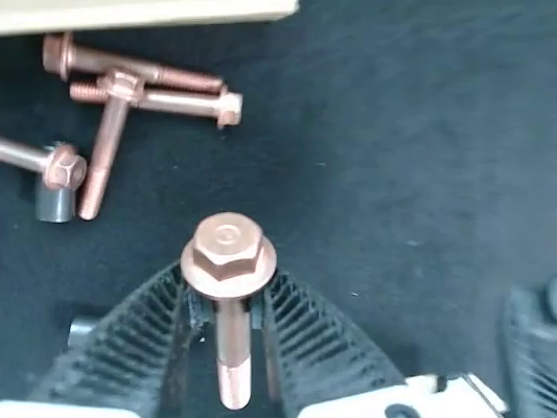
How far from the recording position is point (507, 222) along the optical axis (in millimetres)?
257

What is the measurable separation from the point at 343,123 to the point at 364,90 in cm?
1.8

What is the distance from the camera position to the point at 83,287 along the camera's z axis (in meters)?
0.24

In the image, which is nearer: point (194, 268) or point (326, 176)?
point (194, 268)

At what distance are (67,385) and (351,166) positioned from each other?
7.09 inches

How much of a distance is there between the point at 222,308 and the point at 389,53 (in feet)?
0.52

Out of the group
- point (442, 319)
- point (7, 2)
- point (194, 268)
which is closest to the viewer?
point (194, 268)

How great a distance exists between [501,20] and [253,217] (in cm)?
15.2

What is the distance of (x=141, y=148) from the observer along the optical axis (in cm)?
22.6

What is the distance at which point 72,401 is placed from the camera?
78 millimetres

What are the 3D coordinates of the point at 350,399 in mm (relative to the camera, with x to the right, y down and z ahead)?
(12, 31, 80)

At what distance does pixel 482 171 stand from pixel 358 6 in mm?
104

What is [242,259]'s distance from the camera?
0.11 metres

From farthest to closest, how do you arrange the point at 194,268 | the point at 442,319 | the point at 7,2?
the point at 442,319, the point at 7,2, the point at 194,268

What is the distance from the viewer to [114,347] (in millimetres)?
93

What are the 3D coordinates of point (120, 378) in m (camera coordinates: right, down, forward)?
(-0.028, 0.030, 0.085)

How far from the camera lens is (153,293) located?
11.1 centimetres

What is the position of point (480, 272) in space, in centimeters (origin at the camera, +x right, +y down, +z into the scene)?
(11.0, 3.5, 26.5)

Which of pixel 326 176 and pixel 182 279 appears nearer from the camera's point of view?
pixel 182 279

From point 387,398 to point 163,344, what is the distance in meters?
0.04

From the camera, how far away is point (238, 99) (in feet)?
0.73

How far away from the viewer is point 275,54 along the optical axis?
0.22 metres

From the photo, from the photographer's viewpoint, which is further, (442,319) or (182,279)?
(442,319)
